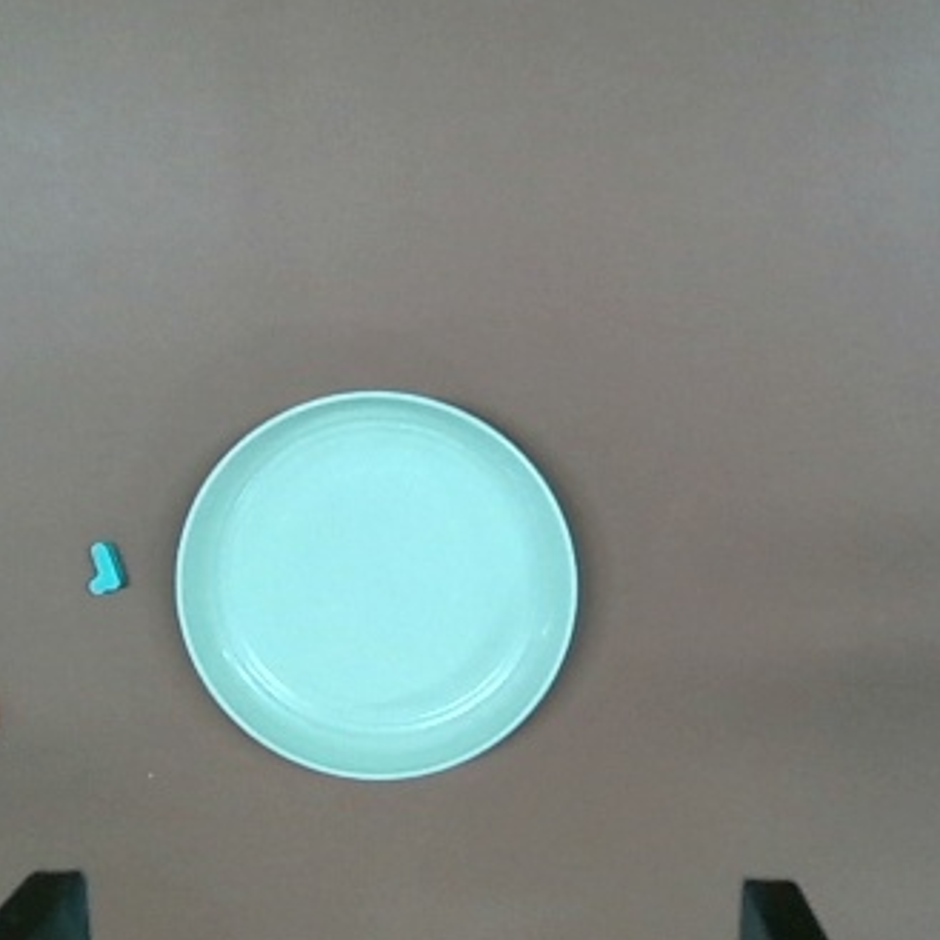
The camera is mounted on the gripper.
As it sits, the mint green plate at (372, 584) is 0.020 m tall.
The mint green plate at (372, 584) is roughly 0.198 m across.
